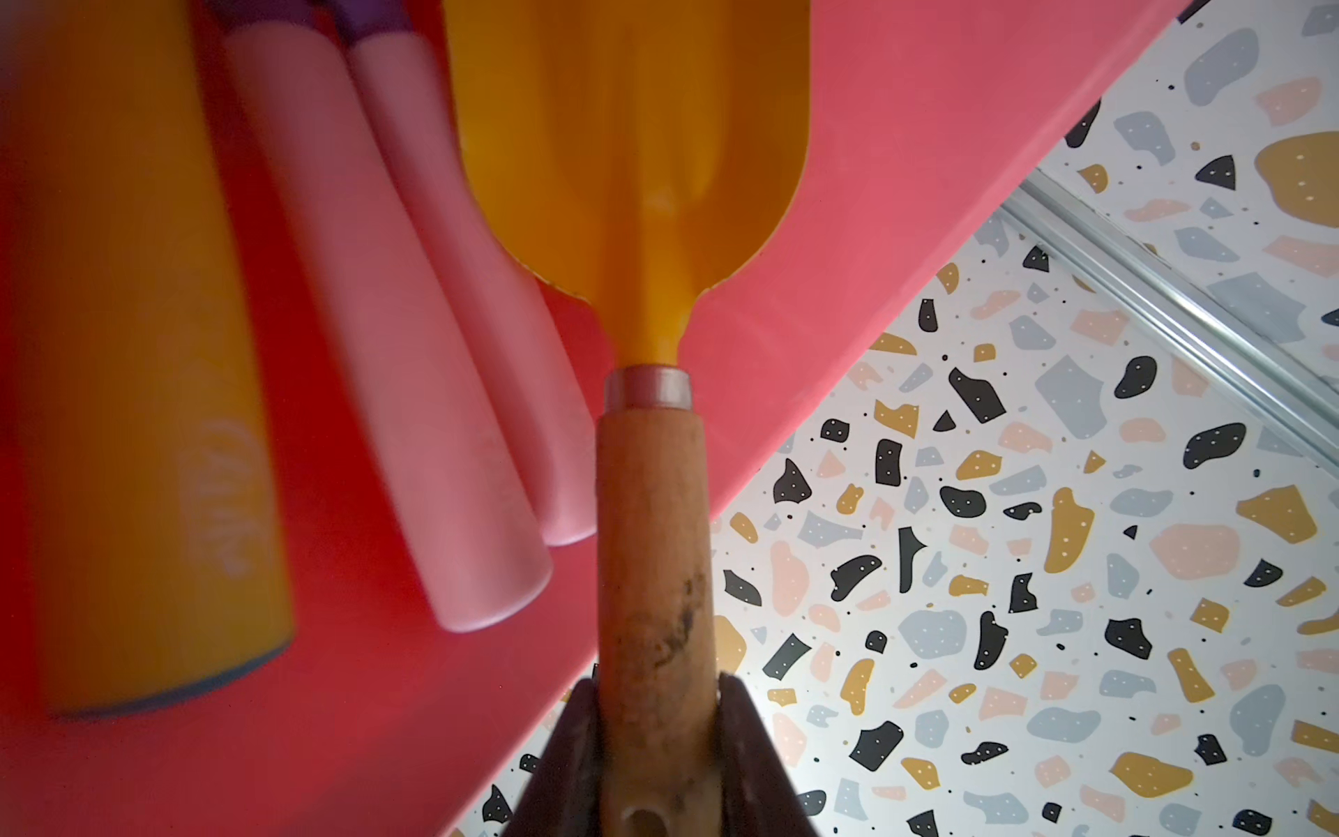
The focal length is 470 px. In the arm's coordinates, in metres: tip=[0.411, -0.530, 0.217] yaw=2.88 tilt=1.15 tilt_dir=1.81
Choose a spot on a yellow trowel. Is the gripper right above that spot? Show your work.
Yellow trowel: at (649, 471)
Where the gripper would land: (543, 575)
Gap right in the picture ≈ 0.029 m
Gap up in the picture ≈ 0.022 m
Picture right, in the arm's axes = (cos(yaw), sin(yaw)) = (cos(2.88), sin(2.88)) = (-0.966, 0.259)
Picture up, in the arm's axes = (-sin(yaw), cos(yaw)) = (-0.259, -0.966)
Move = gap right · picture right + gap up · picture up = 0.029 · (-0.966, 0.259) + 0.022 · (-0.259, -0.966) = (-0.034, -0.014) m
Goal = tip + move = (0.411, -0.530) + (-0.034, -0.014) = (0.377, -0.544) m
Distance to move = √((-0.034)² + (-0.014)²) = 0.037 m
Lined up (within 0.02 m)? 0.037 ≥ 0.02, so no
